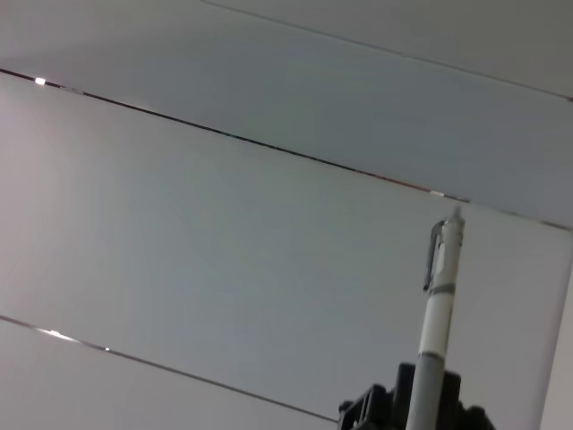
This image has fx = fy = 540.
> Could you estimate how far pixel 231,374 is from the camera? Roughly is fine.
87 centimeters.
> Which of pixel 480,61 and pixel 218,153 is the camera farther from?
Pixel 218,153.
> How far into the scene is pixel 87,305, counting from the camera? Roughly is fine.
90 centimeters.
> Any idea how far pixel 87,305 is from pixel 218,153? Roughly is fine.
33 centimeters.
